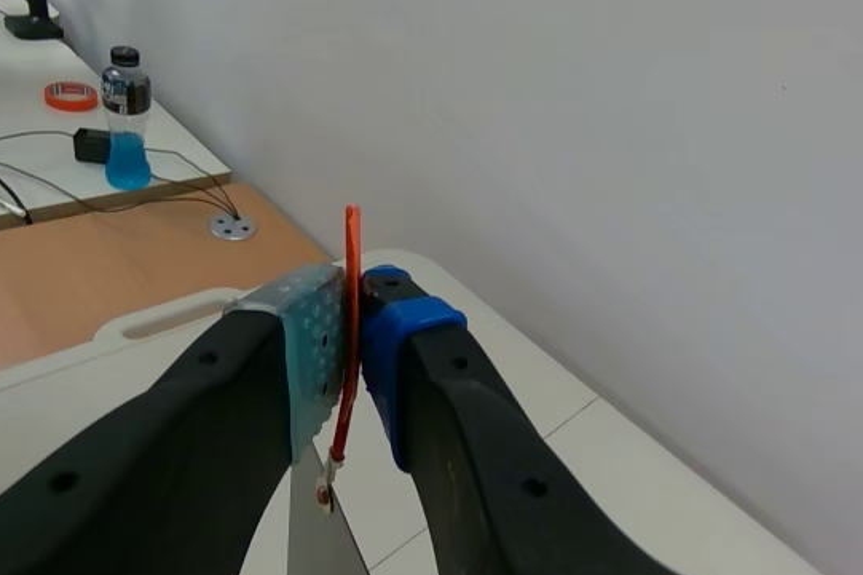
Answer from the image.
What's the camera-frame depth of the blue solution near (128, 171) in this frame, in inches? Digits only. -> 39.7
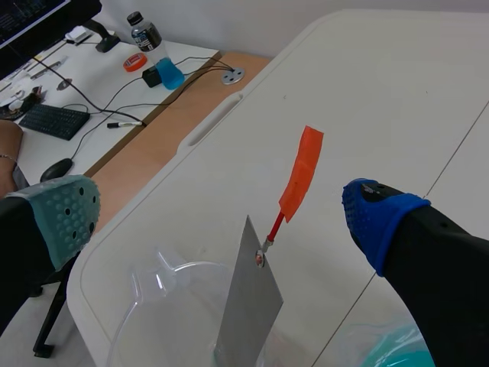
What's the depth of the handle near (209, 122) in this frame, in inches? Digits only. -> 16.5
